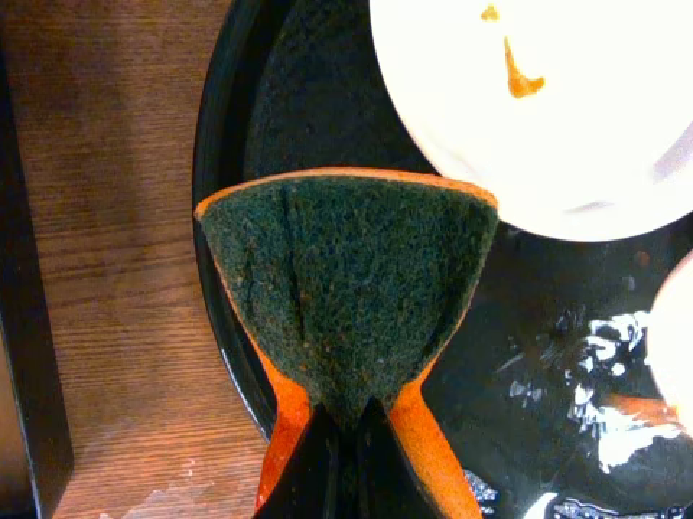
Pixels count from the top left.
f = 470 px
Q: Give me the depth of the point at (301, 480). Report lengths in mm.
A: around 64 millimetres
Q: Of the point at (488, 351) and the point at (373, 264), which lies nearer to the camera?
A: the point at (373, 264)
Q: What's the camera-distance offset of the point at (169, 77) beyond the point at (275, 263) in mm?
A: around 100 millimetres
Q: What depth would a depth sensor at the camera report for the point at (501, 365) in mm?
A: around 214 millimetres
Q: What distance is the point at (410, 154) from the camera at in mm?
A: around 201 millimetres
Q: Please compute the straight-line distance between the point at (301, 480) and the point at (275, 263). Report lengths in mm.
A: around 41 millimetres
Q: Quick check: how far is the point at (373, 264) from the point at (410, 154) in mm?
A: around 123 millimetres
